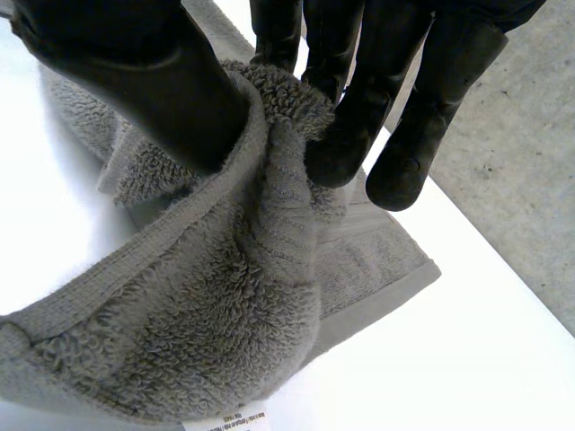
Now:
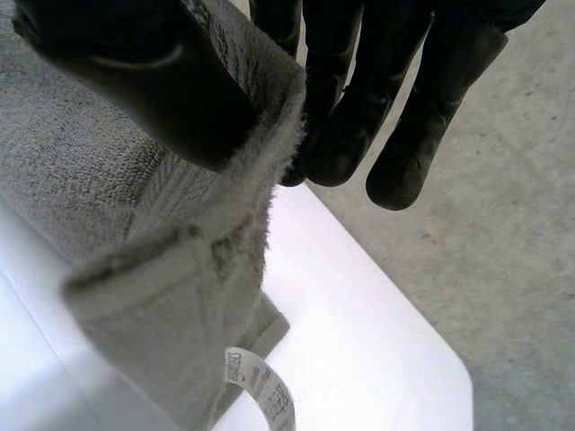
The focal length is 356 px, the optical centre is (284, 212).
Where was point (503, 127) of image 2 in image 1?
out of view
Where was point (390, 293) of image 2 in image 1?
[555, 330]
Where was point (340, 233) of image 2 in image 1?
[486, 250]
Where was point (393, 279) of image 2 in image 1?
[555, 312]
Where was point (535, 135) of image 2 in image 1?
out of view
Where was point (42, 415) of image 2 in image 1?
out of view
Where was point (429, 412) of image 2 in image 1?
out of view
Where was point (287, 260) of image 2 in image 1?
[439, 281]
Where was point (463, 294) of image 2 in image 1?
out of view
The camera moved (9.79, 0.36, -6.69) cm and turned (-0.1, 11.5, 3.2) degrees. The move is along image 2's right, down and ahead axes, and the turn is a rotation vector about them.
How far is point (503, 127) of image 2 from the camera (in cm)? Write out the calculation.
In image 1: out of view, so can't triangulate
Depth ≈ 55.2 cm
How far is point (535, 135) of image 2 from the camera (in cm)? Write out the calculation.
In image 1: out of view, so can't triangulate
Depth ≈ 53.6 cm
